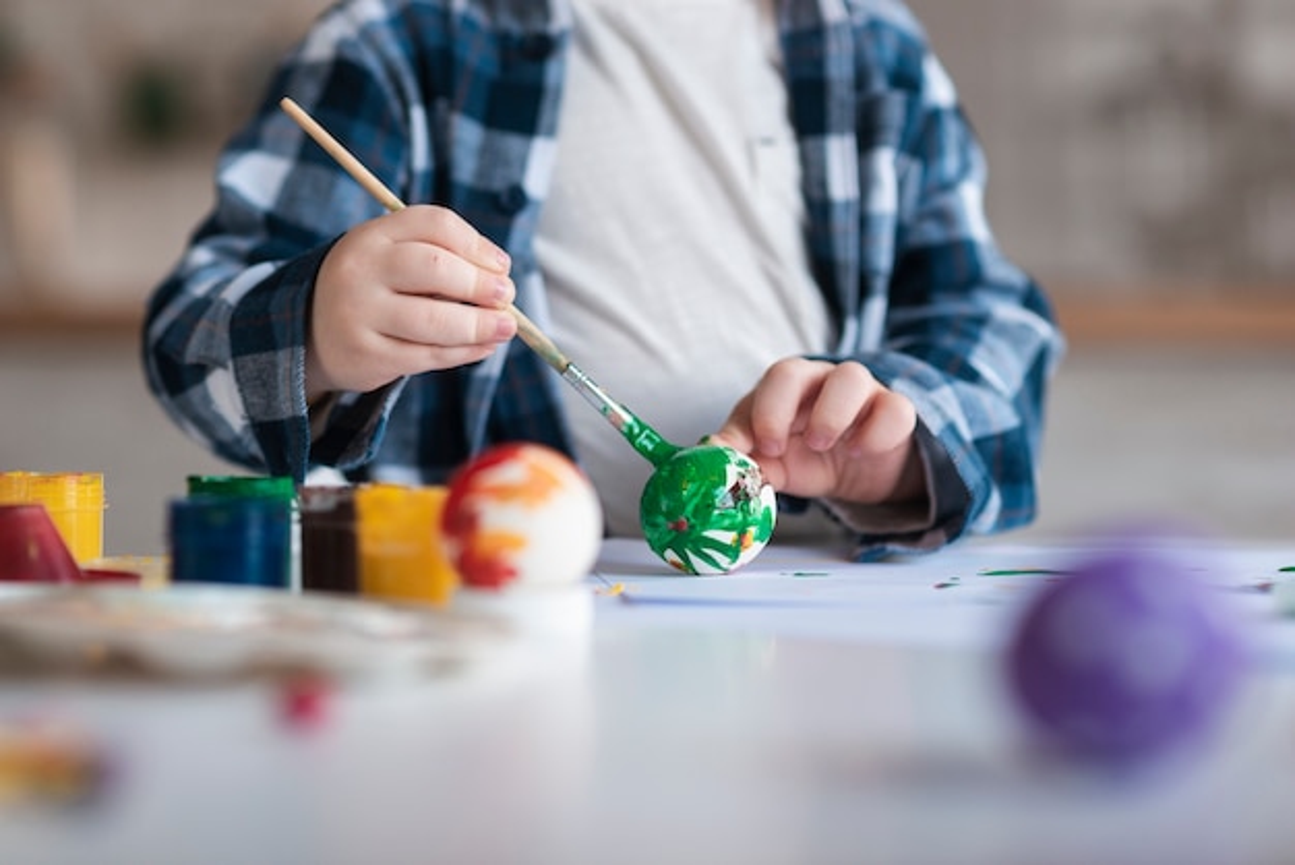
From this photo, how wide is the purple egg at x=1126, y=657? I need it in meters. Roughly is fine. 0.04
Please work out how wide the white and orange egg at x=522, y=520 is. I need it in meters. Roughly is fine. 0.04
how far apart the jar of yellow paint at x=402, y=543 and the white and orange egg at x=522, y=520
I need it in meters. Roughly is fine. 0.05
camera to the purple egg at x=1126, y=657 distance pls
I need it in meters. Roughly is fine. 0.48
